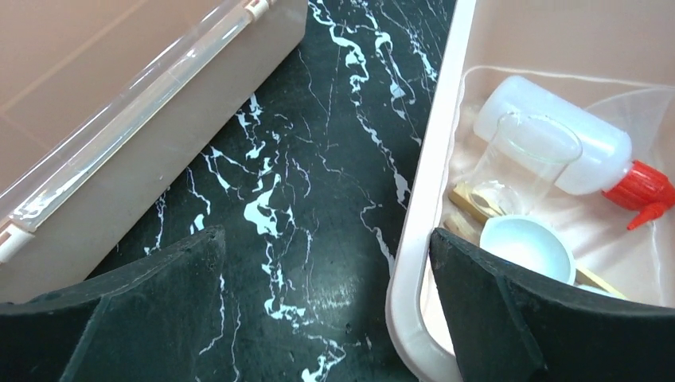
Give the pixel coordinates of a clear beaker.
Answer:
(529,151)

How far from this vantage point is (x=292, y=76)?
35.6cm

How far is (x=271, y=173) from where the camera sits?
1.014ft

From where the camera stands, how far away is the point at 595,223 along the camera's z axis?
283 mm

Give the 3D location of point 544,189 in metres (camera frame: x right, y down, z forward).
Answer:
(0.181, -0.005, 0.289)

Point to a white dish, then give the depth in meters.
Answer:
[529,247], 0.261 meters

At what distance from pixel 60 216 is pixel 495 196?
0.314 meters

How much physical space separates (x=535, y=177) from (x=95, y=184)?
1.053 feet

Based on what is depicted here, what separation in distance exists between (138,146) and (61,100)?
0.161 feet

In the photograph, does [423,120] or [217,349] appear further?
[423,120]

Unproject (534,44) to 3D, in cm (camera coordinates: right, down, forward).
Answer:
(17.0, -12.6, 28.5)

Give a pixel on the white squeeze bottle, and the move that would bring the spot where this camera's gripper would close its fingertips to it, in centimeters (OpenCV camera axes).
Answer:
(593, 150), offset (20.8, -5.3, 11.8)

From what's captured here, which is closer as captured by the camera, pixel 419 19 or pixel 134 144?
pixel 134 144

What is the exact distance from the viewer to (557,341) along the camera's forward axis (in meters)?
0.068

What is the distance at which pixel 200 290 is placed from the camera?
12.6 cm

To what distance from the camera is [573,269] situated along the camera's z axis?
24.3 centimetres

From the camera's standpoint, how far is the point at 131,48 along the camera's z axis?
0.612ft

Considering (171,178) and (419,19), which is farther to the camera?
(419,19)

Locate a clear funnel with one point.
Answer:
(637, 103)

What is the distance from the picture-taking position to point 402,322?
0.449 ft

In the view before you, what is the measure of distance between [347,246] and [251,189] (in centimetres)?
9.7
